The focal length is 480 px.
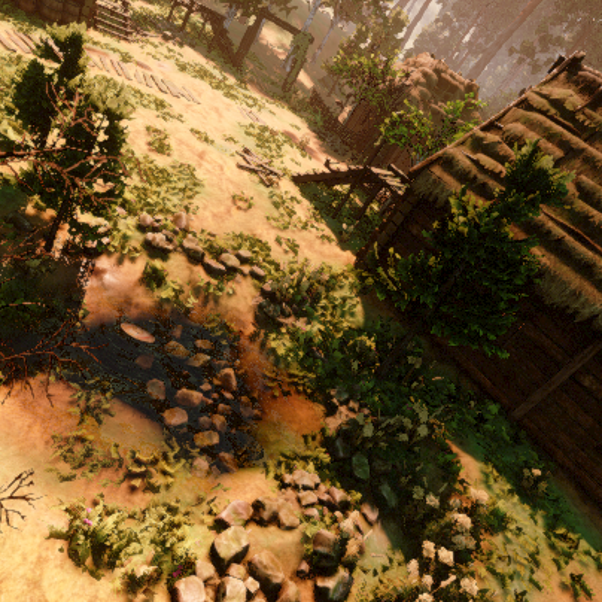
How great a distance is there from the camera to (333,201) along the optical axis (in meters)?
18.0

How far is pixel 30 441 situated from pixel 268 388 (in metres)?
5.01

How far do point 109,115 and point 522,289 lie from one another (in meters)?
10.1

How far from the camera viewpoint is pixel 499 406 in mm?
12192

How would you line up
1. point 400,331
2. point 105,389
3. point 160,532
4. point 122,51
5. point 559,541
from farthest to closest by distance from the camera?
point 122,51 → point 400,331 → point 559,541 → point 105,389 → point 160,532

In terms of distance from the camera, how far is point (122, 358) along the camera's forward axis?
377 inches

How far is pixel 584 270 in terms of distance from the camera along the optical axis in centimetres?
1121

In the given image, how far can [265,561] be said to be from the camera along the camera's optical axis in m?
7.02

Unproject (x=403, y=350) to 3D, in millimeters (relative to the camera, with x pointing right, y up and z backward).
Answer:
(2454, -1187, -11683)

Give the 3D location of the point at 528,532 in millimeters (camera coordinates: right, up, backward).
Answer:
(4585, -4673, -9965)

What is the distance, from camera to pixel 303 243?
14.9m

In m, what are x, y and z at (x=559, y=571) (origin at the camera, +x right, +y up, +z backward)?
(4.90, -5.13, -9.40)

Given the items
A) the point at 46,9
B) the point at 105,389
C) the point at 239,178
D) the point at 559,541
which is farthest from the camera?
the point at 46,9

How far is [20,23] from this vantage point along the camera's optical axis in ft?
51.5

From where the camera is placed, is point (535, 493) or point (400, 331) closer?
point (535, 493)

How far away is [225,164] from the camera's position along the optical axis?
15905 mm

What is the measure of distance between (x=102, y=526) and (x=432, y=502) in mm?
5617

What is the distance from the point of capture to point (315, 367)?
11.8m

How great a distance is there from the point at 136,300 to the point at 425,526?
298 inches

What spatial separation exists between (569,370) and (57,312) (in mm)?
11374

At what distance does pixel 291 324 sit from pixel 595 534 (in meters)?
8.03

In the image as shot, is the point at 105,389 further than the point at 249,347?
No

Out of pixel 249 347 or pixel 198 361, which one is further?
pixel 249 347
